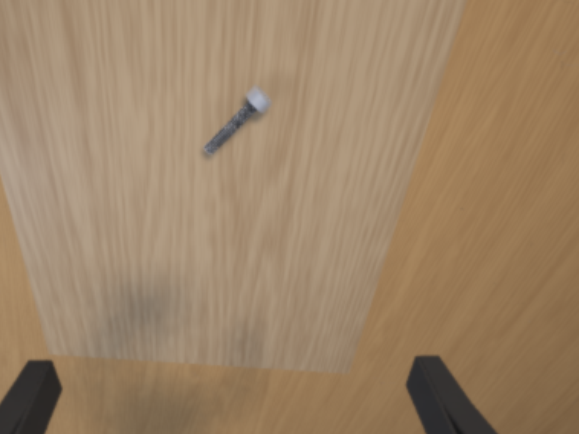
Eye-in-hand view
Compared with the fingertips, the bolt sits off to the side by 0.6 centimetres to the right.
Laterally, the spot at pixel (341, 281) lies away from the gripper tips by 10.6 centimetres to the right.
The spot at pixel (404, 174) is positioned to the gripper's right.
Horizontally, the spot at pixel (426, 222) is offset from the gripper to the right.
